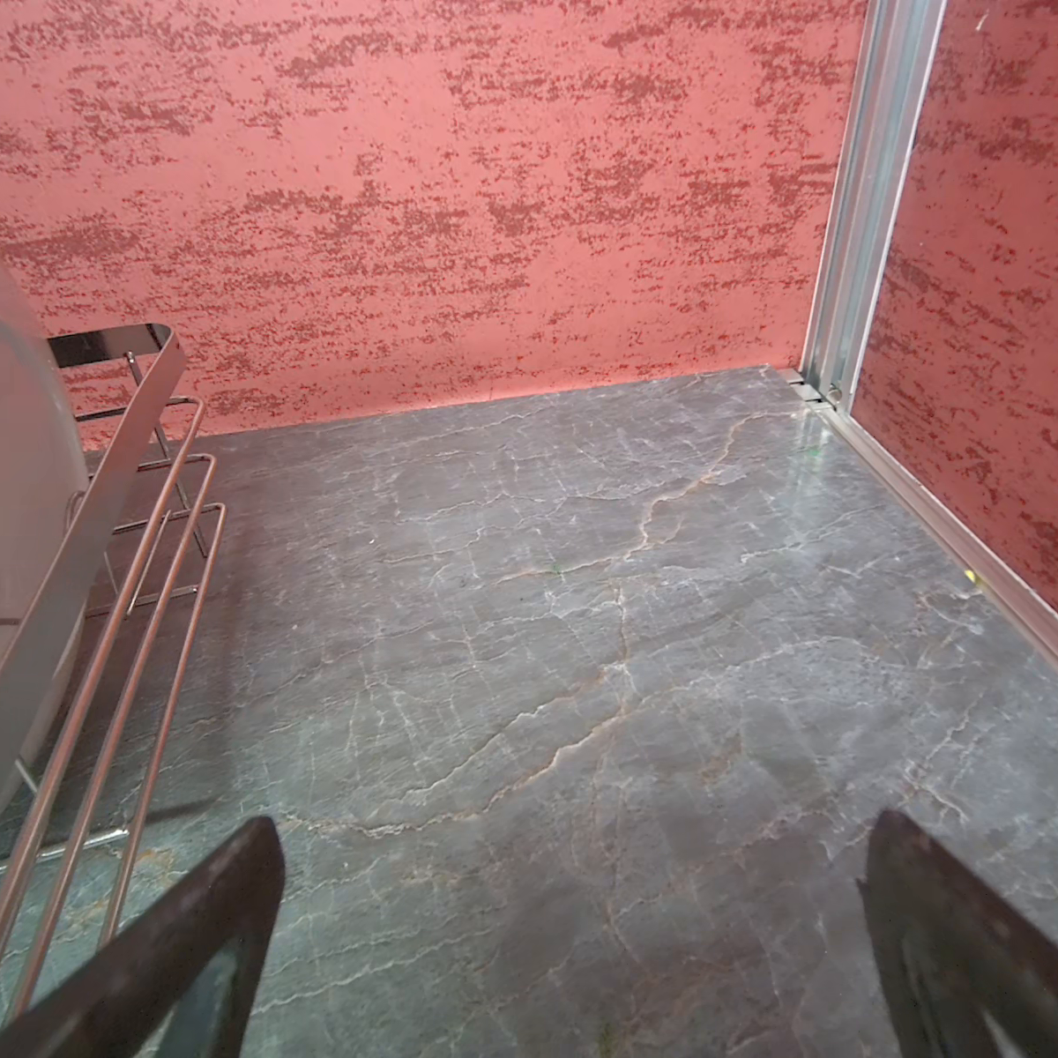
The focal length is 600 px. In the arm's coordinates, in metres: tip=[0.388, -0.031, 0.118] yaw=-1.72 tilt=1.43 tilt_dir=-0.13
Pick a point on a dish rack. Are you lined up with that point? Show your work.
Dish rack: at (24, 677)
Spot straight below the gripper: below the picture
Gap right in the picture ≈ -0.134 m
Gap up in the picture ≈ 0.052 m
Picture right, in the arm's axes = (cos(yaw), sin(yaw)) = (cos(-1.72), sin(-1.72)) = (-0.149, -0.989)
Picture up, in the arm's axes = (-sin(yaw), cos(yaw)) = (0.989, -0.149)
Move = gap right × picture right + gap up × picture up = -0.134 × (-0.149, -0.989) + 0.052 × (0.989, -0.149) = (0.071, 0.125) m
Target = tip + move = (0.388, -0.031) + (0.071, 0.125) = (0.459, 0.094) m
Length of the move = √(0.071² + 0.125²) = 0.144 m
Lined up (within 0.02 m)? 0.144 ≥ 0.02, so no
